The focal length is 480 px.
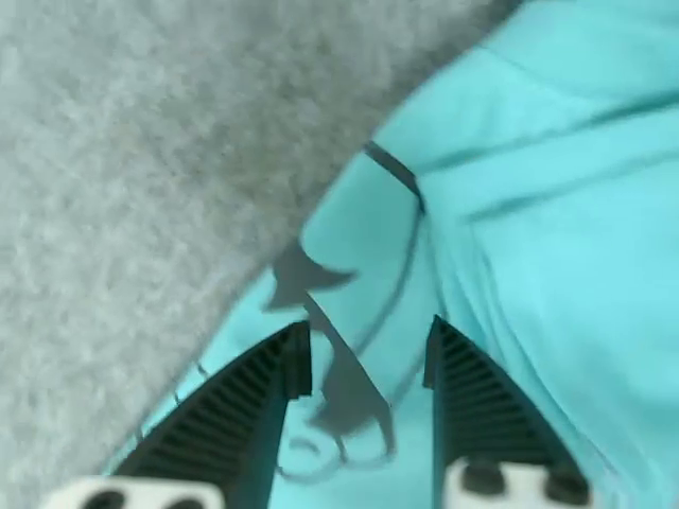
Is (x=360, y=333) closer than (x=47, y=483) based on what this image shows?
Yes

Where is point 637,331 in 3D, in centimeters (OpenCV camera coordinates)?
(9.5, 2.4, 15.3)

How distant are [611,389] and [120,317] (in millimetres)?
173

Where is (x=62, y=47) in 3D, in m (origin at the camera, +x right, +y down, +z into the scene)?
(-0.098, -0.074, 0.170)

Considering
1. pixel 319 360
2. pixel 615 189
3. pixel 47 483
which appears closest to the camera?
pixel 615 189

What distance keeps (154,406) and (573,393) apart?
150 millimetres

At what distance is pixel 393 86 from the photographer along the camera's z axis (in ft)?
0.520

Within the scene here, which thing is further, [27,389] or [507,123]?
[27,389]

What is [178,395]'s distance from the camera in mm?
177

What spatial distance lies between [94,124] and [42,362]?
0.093 m

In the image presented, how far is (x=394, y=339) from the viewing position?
0.168 metres

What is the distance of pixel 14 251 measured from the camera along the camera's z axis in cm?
18.1

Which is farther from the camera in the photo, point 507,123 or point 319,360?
point 319,360

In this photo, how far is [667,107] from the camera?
14.3 centimetres

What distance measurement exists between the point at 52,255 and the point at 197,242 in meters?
0.057

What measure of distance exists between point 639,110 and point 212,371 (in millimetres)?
162

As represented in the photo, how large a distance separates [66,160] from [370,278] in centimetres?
11.8

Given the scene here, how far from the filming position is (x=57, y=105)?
0.173m

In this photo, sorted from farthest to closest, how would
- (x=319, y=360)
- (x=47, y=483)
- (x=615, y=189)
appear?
(x=47, y=483) > (x=319, y=360) > (x=615, y=189)

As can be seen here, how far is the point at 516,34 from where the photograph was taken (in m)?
0.146

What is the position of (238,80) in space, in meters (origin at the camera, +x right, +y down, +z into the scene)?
(-0.034, -0.060, 0.164)

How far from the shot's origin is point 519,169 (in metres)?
0.150

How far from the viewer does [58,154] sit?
17.5cm
